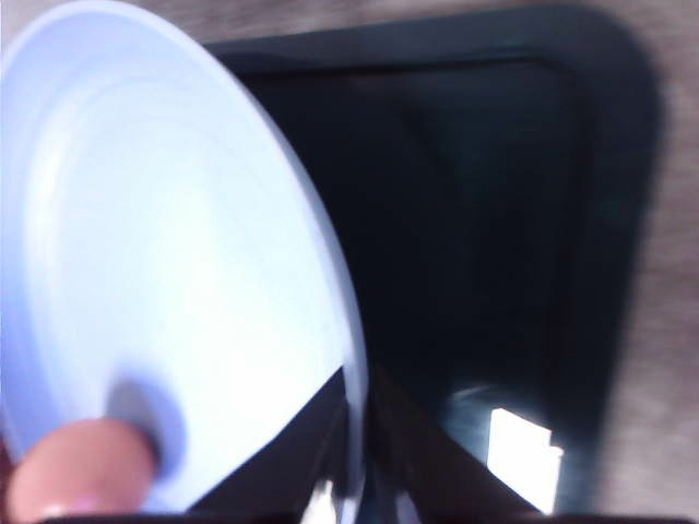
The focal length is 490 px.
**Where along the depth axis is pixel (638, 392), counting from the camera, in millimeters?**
105 millimeters, roughly.

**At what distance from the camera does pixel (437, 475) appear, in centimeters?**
Roughly 7.4 centimeters.

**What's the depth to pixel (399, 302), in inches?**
5.0 inches, roughly.

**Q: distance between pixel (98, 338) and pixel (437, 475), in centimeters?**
About 16.9 centimeters apart.

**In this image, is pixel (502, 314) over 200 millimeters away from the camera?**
no

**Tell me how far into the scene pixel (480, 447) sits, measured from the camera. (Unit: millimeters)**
Pixel (480, 447) sits about 122 millimeters away.

